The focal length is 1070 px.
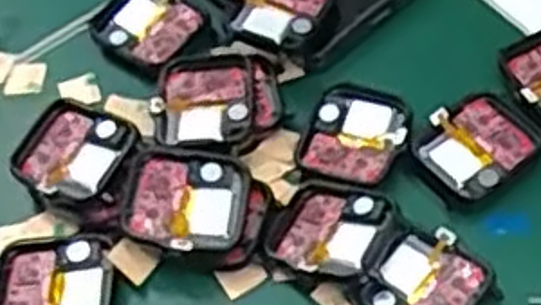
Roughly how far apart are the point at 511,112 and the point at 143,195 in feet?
0.456

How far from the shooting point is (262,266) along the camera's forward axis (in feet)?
1.250

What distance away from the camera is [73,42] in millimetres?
455

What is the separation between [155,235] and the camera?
1.238 ft

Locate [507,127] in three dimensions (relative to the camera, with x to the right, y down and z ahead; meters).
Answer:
(0.089, -0.009, 0.395)

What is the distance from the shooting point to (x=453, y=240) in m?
0.367

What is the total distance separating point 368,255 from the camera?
36.9 centimetres

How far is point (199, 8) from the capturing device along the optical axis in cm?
44.7

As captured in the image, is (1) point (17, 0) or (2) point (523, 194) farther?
(1) point (17, 0)

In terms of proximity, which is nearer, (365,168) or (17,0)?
(365,168)

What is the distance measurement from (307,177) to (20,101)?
0.127 meters

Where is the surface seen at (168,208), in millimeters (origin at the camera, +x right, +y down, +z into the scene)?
(-36, 20, 381)

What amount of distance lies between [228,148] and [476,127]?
3.66 inches

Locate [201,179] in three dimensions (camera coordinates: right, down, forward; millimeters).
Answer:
(-25, 10, 387)

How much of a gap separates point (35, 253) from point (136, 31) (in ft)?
0.344

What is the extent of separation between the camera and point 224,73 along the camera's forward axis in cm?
41.5

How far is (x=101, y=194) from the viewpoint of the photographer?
0.388 metres

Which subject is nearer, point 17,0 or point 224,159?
point 224,159

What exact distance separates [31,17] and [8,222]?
10.0cm

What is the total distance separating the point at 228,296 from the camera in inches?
15.05

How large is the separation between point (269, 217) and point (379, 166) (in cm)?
4.5
